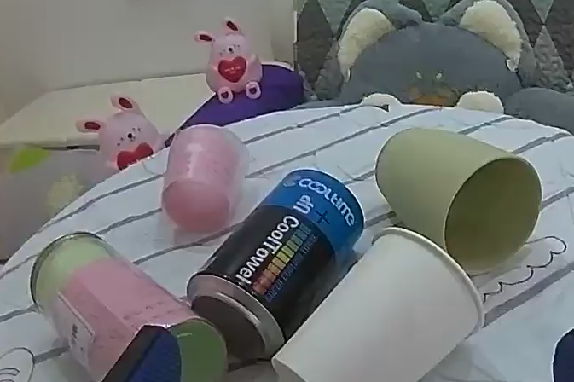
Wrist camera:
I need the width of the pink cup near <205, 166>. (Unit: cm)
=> I'd say 5.9 centimeters.
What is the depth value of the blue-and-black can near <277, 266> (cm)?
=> It's about 27.0 centimeters away.
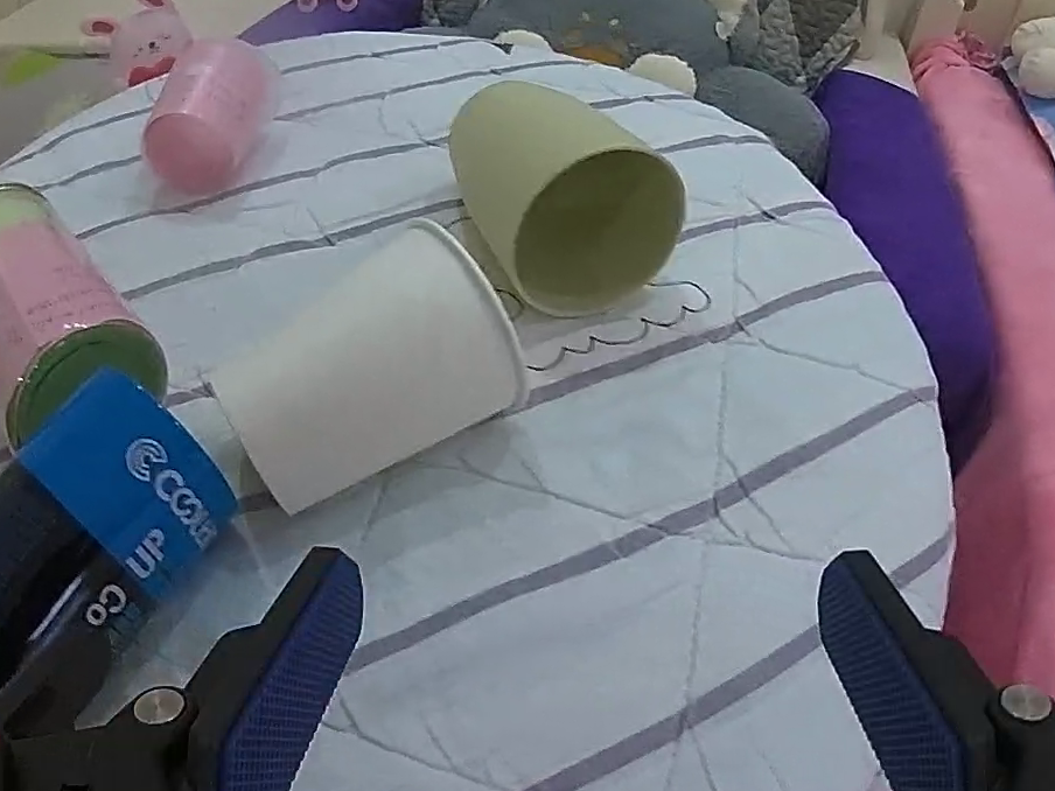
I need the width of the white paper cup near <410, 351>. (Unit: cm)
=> I'd say 5.7 centimeters.
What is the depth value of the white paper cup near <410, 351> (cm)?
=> It's about 20.5 centimeters away.
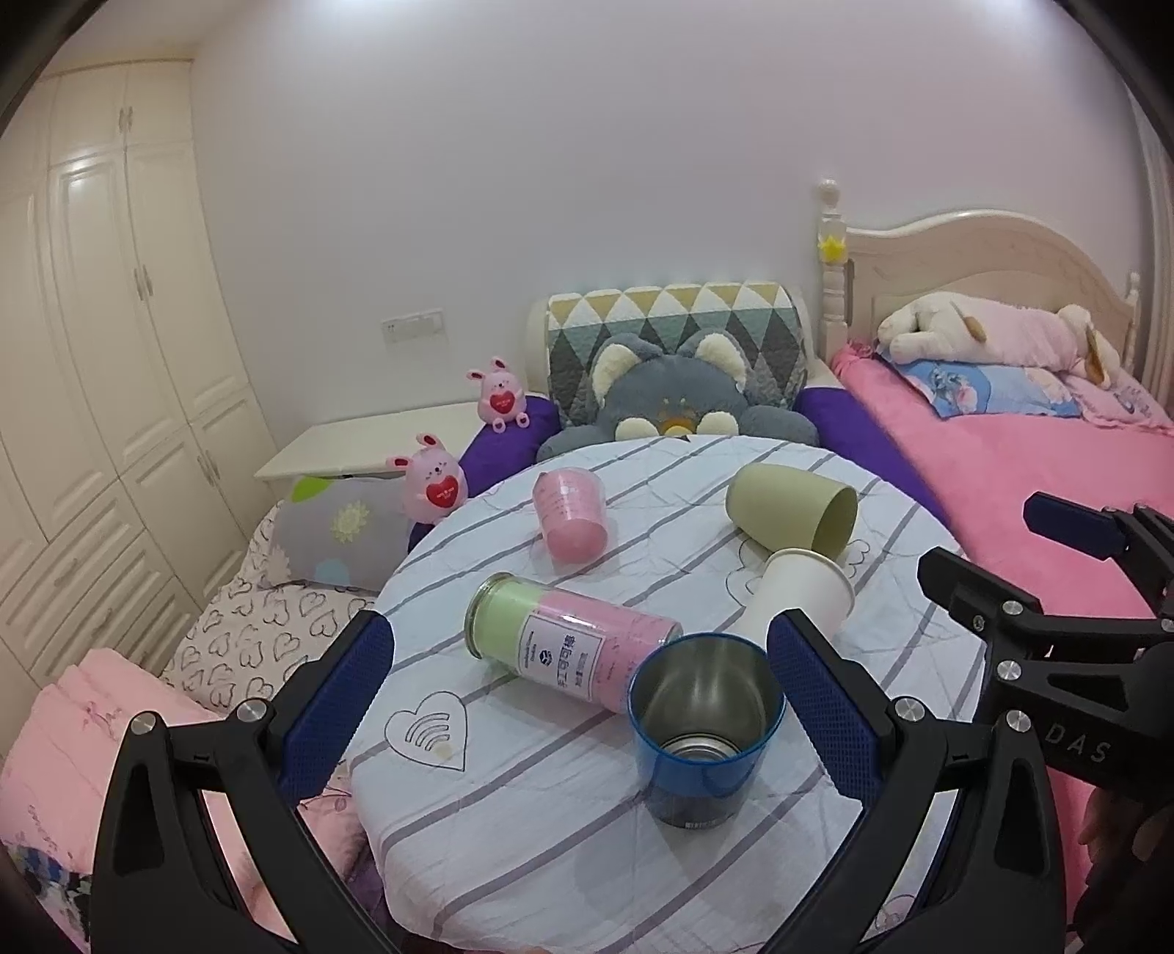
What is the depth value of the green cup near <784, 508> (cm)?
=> It's about 32.5 centimeters away.
